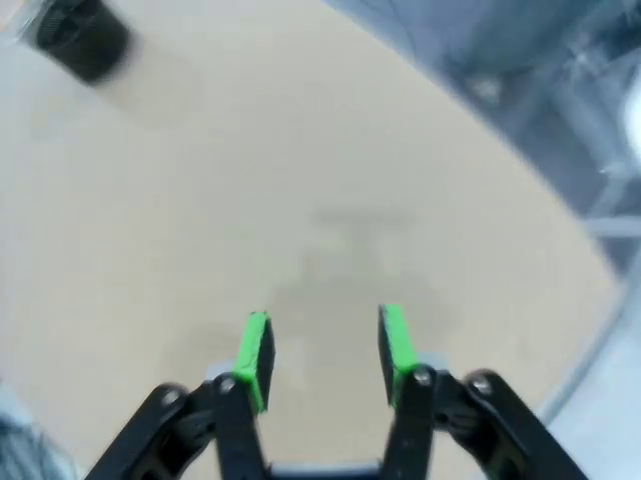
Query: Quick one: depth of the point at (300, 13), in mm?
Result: I'd say 314 mm.
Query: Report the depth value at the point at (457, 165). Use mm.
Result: I'd estimate 317 mm.
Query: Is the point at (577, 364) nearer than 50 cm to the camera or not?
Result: yep
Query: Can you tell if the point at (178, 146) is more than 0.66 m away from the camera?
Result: nope
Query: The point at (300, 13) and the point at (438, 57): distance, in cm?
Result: 113.8 cm
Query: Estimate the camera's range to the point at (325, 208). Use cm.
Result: Around 31.6 cm.
